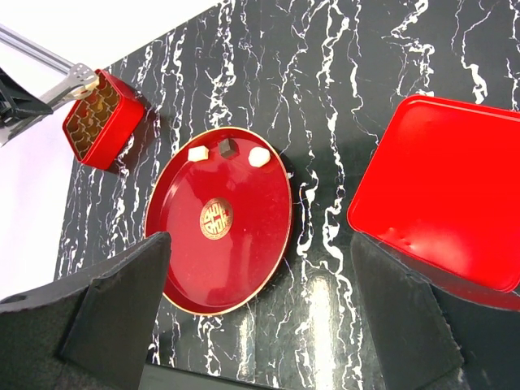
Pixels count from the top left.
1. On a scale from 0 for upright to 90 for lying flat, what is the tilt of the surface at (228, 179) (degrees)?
89
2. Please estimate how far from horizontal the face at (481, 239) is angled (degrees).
0
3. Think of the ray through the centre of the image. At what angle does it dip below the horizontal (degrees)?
54
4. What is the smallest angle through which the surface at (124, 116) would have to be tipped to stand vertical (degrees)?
0
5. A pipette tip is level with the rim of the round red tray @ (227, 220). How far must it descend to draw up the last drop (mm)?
20
